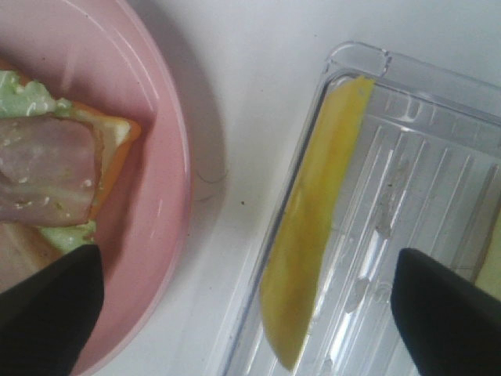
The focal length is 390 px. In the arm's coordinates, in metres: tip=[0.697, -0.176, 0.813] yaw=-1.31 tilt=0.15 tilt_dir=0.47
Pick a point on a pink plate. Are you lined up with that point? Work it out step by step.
Pink plate: at (89, 48)
Where the gripper would land: (252, 207)
Offset right in the image ~ -0.074 m
Offset up in the image ~ 0.072 m
Image right, in the arm's axes = (cos(yaw), sin(yaw)) = (cos(-1.31), sin(-1.31)) = (0.258, -0.966)
Image up, in the arm's axes = (-sin(yaw), cos(yaw)) = (0.966, 0.258)
Move = offset right * image right + offset up * image up = -0.074 * (0.258, -0.966) + 0.072 * (0.966, 0.258) = (0.050, 0.090) m
New position = tip + move = (0.697, -0.176) + (0.050, 0.090) = (0.747, -0.086) m
Distance to move = sqrt(0.050**2 + 0.090**2) = 0.103 m
Lined up (within 0.02 m)? 0.103 >= 0.02, so no
